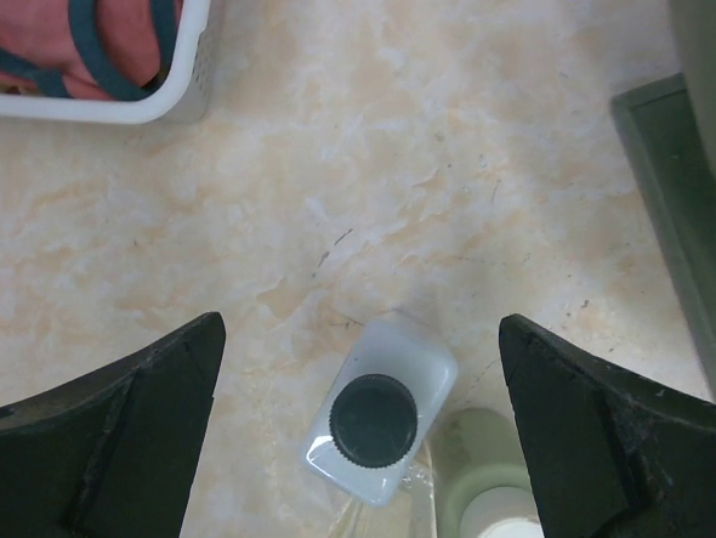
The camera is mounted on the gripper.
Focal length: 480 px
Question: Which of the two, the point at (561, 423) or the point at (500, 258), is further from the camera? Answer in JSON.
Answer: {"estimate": "point at (500, 258)"}

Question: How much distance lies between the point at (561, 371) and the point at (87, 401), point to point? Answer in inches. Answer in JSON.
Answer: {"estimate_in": 3.7}

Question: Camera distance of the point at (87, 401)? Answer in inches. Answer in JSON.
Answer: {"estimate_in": 3.3}

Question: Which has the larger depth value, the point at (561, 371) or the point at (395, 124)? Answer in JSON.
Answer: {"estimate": "point at (395, 124)"}

